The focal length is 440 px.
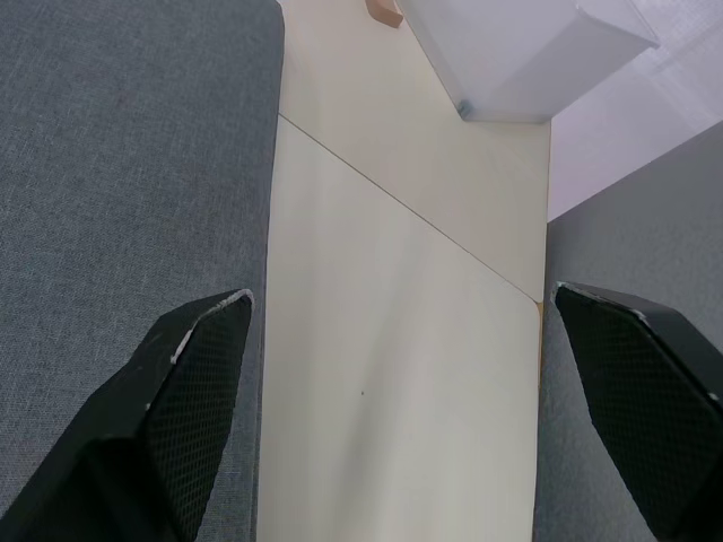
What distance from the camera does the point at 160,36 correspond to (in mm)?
223

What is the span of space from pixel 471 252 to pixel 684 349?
29.8 centimetres

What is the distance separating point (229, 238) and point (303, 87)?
180mm

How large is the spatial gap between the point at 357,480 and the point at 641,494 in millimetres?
167

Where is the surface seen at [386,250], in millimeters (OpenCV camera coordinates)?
(18, -12, 303)

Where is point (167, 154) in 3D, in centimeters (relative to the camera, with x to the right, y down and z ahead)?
(-8.4, -4.9, 19.3)

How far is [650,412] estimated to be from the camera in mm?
69

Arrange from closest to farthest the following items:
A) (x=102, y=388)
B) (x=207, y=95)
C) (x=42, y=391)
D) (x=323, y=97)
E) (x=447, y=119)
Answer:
(x=102, y=388), (x=42, y=391), (x=207, y=95), (x=323, y=97), (x=447, y=119)

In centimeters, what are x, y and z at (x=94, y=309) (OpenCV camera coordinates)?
(-8.9, 1.4, 14.8)

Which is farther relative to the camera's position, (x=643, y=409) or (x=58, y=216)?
(x=58, y=216)

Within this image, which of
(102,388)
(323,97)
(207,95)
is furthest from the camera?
(323,97)

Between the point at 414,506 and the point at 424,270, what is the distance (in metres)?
0.150

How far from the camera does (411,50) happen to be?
1.502ft

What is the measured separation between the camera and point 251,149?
0.224 meters

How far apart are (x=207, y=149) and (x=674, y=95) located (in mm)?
583

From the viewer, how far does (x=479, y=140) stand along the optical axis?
45.4 cm

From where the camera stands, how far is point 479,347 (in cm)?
31.4

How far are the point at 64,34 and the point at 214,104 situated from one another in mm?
66

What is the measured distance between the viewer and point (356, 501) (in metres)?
0.213

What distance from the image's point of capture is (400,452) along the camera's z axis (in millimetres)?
239

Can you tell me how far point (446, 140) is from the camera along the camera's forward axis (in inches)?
16.34

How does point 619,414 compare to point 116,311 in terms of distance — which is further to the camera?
point 116,311

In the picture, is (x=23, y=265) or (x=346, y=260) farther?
(x=346, y=260)
